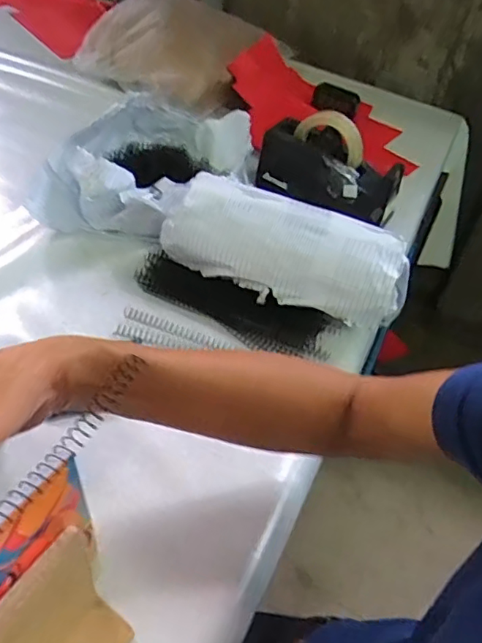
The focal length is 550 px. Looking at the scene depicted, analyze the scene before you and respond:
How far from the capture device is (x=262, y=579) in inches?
16.91

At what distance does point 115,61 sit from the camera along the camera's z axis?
1005 mm

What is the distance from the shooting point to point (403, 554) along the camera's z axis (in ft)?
4.545

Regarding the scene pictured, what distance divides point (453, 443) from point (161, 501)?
0.813ft

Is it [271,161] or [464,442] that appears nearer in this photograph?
[464,442]

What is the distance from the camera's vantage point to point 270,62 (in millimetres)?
1106

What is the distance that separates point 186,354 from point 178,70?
766 millimetres

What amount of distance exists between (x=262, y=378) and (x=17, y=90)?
864 millimetres

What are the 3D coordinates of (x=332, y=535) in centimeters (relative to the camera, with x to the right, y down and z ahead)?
(22.6, 52.8, 136.9)

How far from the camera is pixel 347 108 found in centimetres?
113.4

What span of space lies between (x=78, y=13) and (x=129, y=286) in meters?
1.096

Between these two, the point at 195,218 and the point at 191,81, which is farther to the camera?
the point at 191,81

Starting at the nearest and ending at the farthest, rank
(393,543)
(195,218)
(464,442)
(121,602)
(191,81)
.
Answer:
(464,442)
(121,602)
(195,218)
(191,81)
(393,543)

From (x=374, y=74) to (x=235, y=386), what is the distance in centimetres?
109.3

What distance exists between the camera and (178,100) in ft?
3.294

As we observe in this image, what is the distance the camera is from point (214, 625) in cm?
39.8

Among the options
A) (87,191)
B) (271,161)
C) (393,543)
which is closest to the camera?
(87,191)

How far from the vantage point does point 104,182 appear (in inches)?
25.95

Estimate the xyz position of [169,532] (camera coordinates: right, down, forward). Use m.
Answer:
(-0.057, 0.167, 0.440)

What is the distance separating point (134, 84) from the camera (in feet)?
3.253

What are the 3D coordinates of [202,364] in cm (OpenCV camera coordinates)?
(-2.6, 2.9, 36.8)

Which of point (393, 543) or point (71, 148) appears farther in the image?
point (393, 543)

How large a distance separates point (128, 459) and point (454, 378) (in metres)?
0.283
